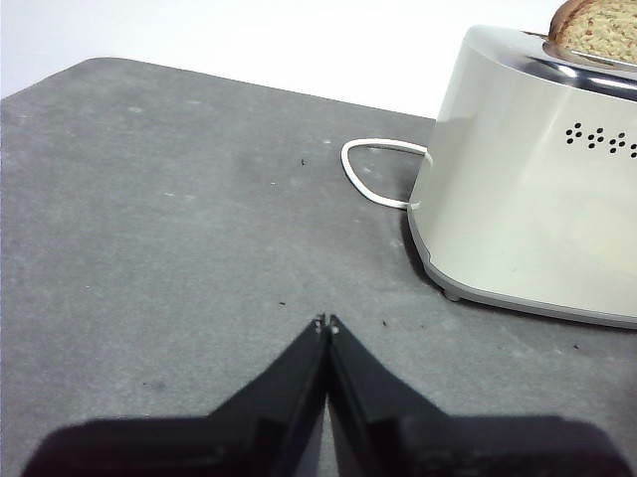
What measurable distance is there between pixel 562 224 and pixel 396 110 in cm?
52.9

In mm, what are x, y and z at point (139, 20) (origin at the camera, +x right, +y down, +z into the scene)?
(-284, -334, 692)

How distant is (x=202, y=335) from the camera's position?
0.919ft

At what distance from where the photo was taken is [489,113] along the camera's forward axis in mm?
286

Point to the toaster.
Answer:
(529, 190)

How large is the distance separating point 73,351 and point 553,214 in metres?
0.300

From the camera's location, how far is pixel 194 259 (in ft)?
1.112

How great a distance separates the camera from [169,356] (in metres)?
0.263

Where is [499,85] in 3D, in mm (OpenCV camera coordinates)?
(105, -93, 277)

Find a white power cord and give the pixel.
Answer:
[359,185]

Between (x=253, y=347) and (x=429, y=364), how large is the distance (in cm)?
11.4

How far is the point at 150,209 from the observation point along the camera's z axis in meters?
0.384

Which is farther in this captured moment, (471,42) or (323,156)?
(323,156)

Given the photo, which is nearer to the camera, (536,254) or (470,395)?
(470,395)

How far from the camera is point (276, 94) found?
0.718 m

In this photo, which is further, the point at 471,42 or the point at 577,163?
the point at 471,42

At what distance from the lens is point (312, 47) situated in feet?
2.358

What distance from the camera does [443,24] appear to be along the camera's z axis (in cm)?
70.2

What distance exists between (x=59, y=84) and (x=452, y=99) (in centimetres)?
50.6
